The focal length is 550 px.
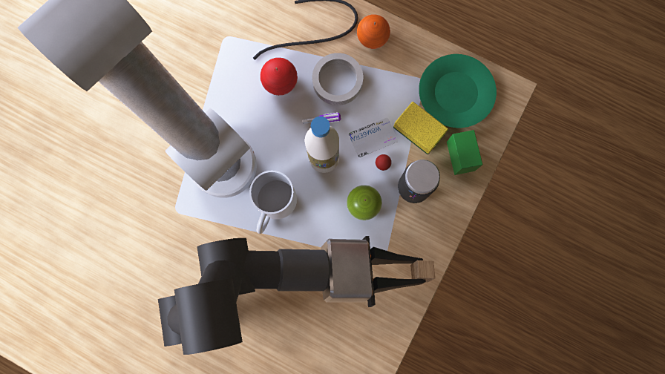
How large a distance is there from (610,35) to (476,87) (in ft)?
4.007

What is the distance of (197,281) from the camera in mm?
1052

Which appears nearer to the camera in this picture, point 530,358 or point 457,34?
point 530,358

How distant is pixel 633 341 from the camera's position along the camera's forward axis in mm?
1836

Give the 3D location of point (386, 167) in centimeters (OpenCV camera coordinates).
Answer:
(10.4, -3.8, 105.9)

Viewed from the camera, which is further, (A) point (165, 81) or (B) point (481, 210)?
(B) point (481, 210)

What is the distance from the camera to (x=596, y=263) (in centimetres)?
188.1

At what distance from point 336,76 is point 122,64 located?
532mm

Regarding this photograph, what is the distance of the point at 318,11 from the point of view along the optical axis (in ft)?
3.747

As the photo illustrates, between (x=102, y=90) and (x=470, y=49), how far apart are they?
1360 mm

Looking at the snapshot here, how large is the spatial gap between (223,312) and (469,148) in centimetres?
59.7

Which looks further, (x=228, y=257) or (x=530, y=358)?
(x=530, y=358)

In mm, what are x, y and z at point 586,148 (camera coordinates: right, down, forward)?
(900, -135, 1949)

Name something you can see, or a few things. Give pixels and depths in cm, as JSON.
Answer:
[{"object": "box", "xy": [464, 152], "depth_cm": 102.5}, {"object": "plate", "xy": [457, 90], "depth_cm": 110.5}, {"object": "mug", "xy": [272, 197], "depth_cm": 107.3}, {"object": "bottle", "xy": [322, 145], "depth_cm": 91.7}]

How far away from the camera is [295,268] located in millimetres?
745

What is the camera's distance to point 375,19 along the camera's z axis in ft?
3.522

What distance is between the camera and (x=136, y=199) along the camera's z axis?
1.080 m

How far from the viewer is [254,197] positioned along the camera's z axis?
102.4 cm
